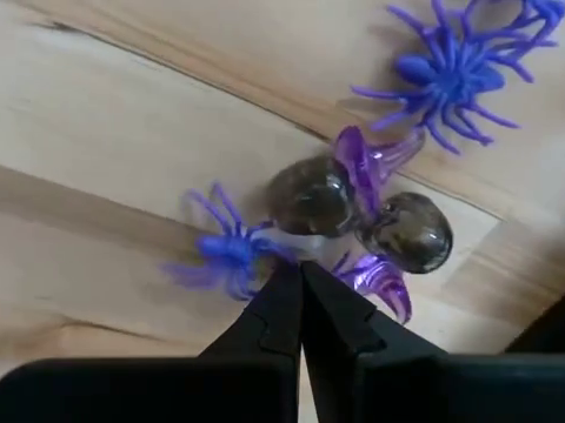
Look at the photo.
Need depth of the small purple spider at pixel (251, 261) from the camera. That's 10.9 centimeters.
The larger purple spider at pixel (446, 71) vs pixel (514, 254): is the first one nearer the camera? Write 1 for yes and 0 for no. 1
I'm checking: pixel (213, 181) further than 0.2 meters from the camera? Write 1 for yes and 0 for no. 0
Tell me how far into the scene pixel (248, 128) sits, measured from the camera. 9.0 centimeters or so.
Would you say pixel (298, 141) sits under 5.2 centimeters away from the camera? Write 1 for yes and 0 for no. 0
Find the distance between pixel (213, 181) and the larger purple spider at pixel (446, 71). Roughly 6.0 centimeters.
